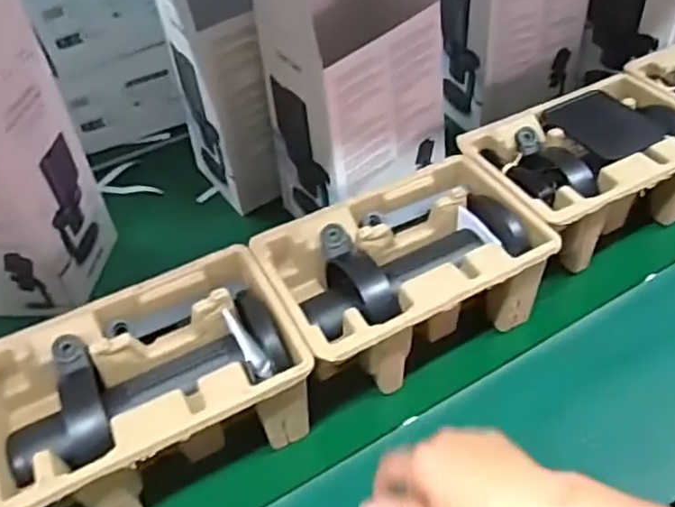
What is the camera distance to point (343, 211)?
1.903 ft

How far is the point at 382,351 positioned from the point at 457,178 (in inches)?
7.72

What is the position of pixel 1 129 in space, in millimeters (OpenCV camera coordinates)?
(-271, -101, 526)

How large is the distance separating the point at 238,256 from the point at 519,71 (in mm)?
428

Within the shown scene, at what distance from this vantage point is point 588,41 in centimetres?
78.2

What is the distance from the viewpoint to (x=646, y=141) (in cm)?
61.2

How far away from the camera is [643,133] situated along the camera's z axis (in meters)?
0.62

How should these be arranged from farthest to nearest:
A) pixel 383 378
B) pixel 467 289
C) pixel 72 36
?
pixel 72 36 > pixel 383 378 > pixel 467 289

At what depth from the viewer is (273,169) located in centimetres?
70.8

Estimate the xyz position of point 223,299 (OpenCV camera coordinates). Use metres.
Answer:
(-0.091, 0.036, 0.523)

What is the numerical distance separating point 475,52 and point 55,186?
0.47 metres

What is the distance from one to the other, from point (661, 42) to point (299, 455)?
1.995 ft

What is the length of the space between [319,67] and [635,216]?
38.5 centimetres

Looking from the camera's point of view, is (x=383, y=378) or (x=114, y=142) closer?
(x=383, y=378)

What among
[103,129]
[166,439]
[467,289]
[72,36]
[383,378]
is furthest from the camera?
[103,129]

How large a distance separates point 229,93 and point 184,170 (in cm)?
18.8

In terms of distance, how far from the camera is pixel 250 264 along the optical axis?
0.54 m

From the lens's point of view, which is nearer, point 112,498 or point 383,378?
point 112,498

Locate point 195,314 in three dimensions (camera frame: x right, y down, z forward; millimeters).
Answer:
(-113, 48, 521)

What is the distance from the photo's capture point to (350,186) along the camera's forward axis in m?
0.61

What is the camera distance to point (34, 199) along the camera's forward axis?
58.0 cm

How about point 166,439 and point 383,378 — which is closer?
point 166,439

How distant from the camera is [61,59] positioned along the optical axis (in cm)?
73.8
